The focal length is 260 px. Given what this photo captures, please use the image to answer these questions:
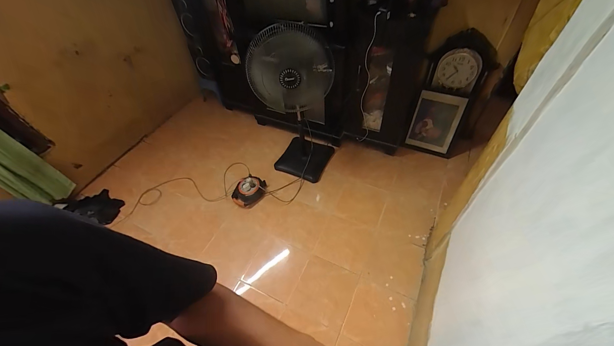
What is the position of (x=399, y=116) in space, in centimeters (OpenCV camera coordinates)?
(67.0, -41.0, 188.5)

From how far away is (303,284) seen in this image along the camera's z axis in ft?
4.779

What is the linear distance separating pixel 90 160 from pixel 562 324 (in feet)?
7.759

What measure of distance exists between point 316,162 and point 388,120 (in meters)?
0.606

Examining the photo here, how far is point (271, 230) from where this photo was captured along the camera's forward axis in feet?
5.303

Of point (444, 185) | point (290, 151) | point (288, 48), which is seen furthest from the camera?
point (290, 151)

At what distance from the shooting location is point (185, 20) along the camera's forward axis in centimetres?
180.9

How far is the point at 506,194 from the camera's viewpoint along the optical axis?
2.418 ft

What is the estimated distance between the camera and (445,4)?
143.0cm

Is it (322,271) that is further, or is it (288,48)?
(322,271)

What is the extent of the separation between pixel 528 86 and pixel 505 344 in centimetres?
69.0

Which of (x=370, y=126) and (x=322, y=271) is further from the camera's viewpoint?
(x=370, y=126)

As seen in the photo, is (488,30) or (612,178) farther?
(488,30)

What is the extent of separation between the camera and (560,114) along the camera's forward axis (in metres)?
0.580

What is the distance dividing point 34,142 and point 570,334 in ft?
7.624

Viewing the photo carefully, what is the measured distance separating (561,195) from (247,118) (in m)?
2.025

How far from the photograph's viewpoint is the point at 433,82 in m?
1.740

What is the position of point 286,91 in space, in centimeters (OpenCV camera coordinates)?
(-10.3, -41.4, 132.4)

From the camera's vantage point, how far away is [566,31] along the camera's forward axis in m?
0.646

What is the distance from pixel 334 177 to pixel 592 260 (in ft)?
4.884

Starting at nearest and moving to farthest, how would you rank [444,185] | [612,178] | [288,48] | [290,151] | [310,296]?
[612,178]
[288,48]
[310,296]
[444,185]
[290,151]

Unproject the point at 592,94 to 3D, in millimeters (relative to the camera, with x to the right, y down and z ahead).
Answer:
(535, -148, 490)

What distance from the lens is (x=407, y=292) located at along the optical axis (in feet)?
4.360
